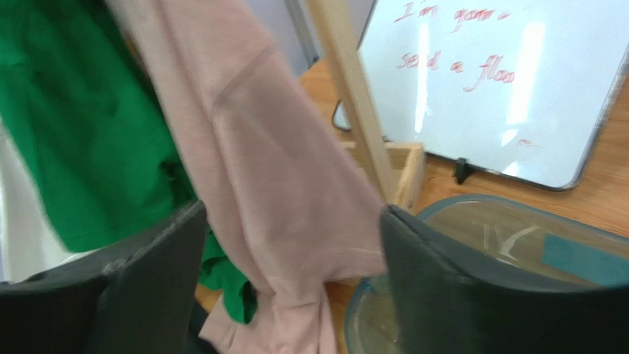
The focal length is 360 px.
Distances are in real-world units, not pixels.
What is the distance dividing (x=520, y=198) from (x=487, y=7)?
30.1cm

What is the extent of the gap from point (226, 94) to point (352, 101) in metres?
0.15

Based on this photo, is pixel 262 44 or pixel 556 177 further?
pixel 556 177

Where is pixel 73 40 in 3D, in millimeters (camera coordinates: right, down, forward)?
(-207, -117, 294)

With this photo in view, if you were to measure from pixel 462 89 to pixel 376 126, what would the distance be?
0.22m

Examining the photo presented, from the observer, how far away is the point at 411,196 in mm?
535

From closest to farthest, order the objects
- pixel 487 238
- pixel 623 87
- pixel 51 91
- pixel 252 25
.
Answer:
pixel 252 25 < pixel 51 91 < pixel 487 238 < pixel 623 87

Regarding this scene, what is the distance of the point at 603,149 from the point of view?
0.53m

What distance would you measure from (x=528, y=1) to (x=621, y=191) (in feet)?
0.95

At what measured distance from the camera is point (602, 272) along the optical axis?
37.6 cm

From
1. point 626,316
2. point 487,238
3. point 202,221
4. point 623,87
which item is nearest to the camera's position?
point 626,316

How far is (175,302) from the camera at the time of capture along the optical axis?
11.0 cm

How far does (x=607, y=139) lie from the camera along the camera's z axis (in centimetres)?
53.5

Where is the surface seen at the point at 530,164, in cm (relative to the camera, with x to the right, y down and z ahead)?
(29.0, -1.6, 50.0)

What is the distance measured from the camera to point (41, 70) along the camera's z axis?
0.28 metres

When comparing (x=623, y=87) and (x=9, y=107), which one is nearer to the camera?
(x=9, y=107)

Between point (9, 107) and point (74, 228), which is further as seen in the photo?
point (74, 228)

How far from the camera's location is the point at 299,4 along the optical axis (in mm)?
1012

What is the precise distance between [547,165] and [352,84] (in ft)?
0.98

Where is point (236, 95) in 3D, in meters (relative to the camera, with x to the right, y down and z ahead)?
(-0.060, -0.062, 0.272)

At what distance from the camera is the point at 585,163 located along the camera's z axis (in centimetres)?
46.5

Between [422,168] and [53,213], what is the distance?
1.619ft

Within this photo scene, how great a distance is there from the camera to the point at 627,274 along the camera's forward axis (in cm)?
35.9
